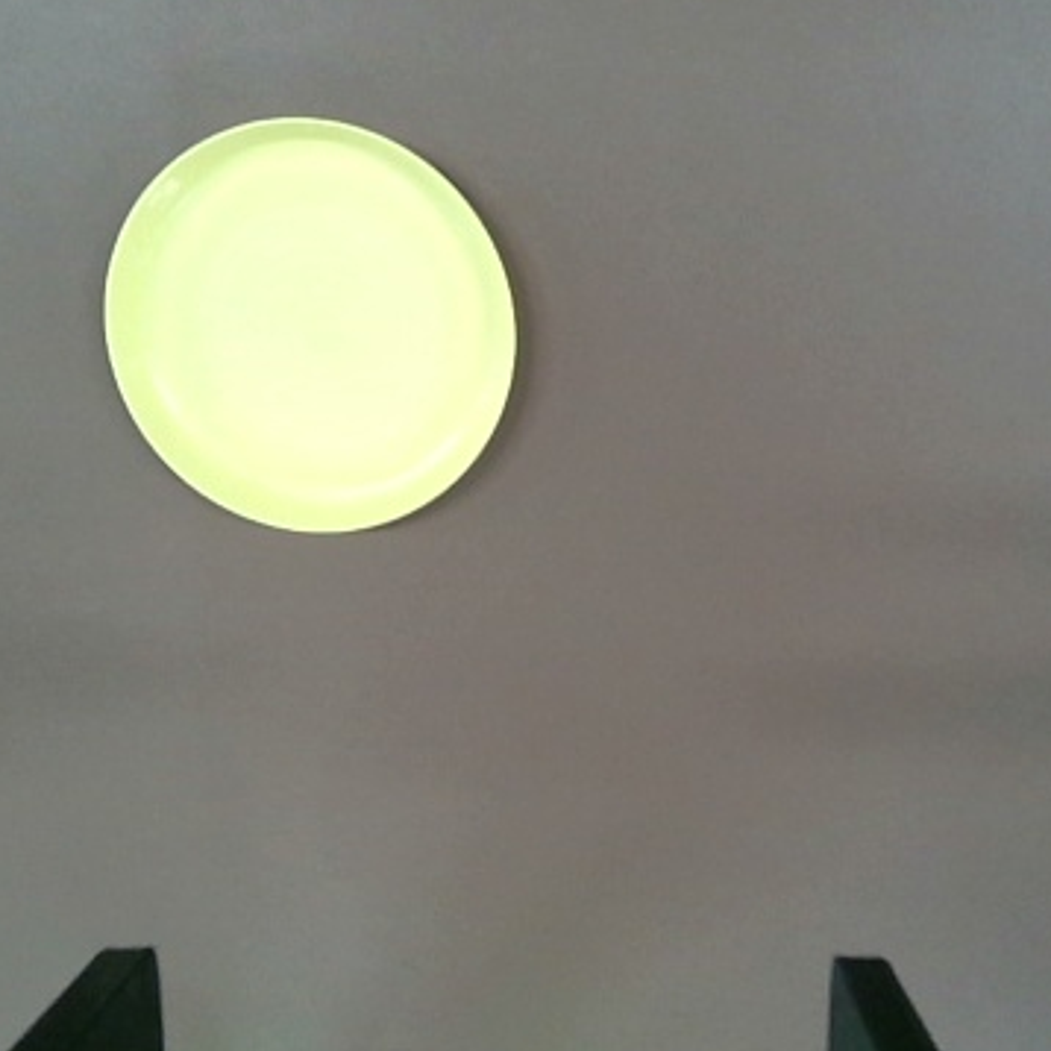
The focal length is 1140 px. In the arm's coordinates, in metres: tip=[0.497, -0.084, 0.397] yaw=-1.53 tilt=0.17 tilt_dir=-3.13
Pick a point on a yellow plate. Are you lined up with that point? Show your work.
Yellow plate: at (312, 318)
Going straight down, the gripper lands at: (554, 455)
Gap right in the image: about -0.110 m
Gap up in the image: about 0.068 m
Image right, in the arm's axes = (cos(yaw), sin(yaw)) = (cos(-1.53), sin(-1.53)) = (0.041, -0.999)
Image up, in the arm's axes = (-sin(yaw), cos(yaw)) = (0.999, 0.041)
Move = gap right * image right + gap up * image up = -0.110 * (0.041, -0.999) + 0.068 * (0.999, 0.041) = (0.063, 0.113) m
New position = tip + move = (0.497, -0.084) + (0.063, 0.113) = (0.560, 0.029) m
Length of the move = sqrt(0.063^2 + 0.113^2) = 0.129 m
Lined up (within 0.02 m)? 0.129 >= 0.02, so no
